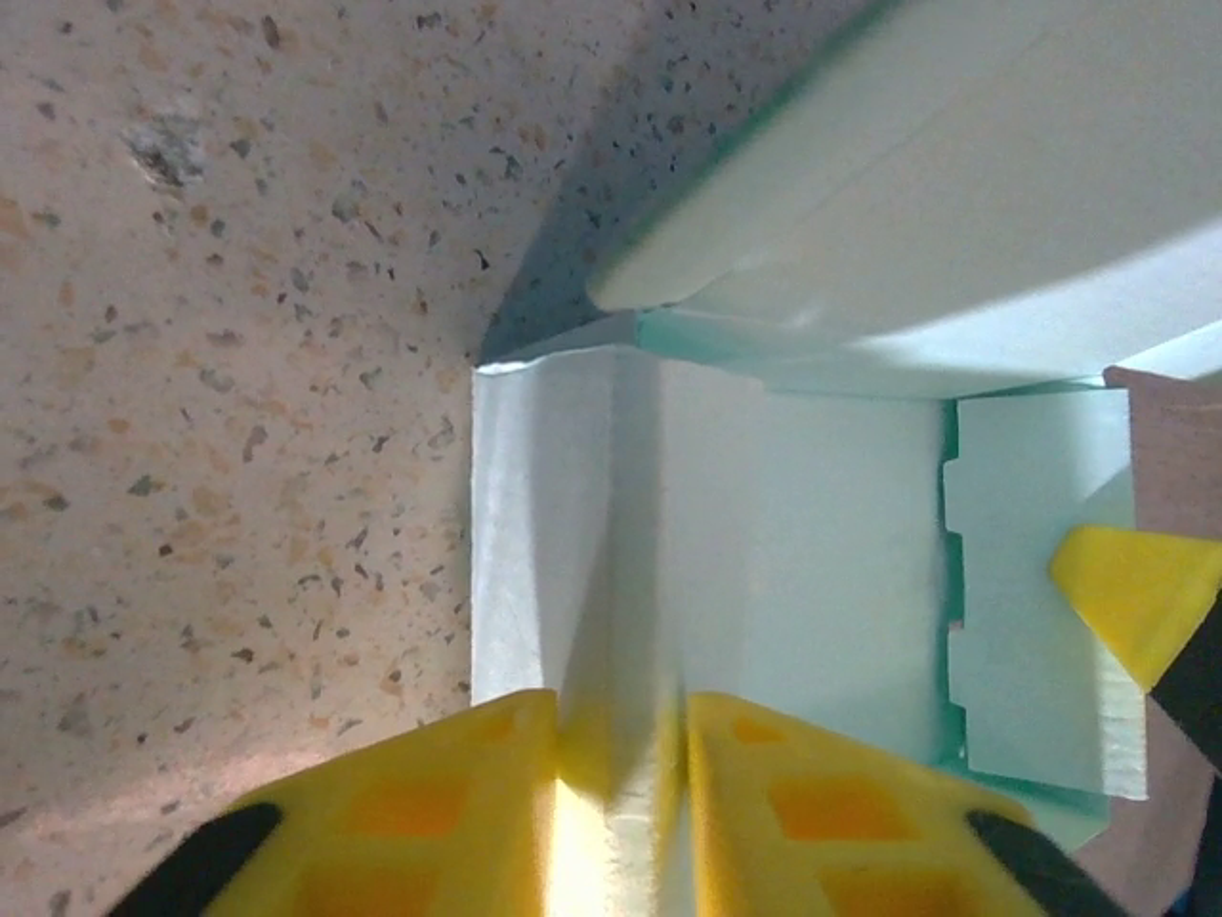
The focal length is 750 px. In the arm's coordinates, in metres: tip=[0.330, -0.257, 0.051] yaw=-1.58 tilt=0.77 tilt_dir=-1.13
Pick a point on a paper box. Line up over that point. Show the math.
Paper box: pixel (669, 425)
Spot straight below the gripper: (620, 730)
Gap right in the image ≈ 0.009 m
Gap up in the image ≈ 0.038 m
Image right, in the arm's axes = (cos(yaw), sin(yaw)) = (cos(-1.58), sin(-1.58)) = (-0.009, -1.000)
Image up, in the arm's axes = (-sin(yaw), cos(yaw)) = (1.000, -0.009)
Move = gap right × image right + gap up × image up = 0.009 × (-0.009, -1.000) + 0.038 × (1.000, -0.009) = (0.038, -0.009) m
Target = tip + move = (0.330, -0.257) + (0.038, -0.009) = (0.368, -0.266) m
Length of the move = √(0.038² + (-0.009)²) = 0.039 m
Lined up before moving (within 0.02 m)? 0.039 ≥ 0.02, so no
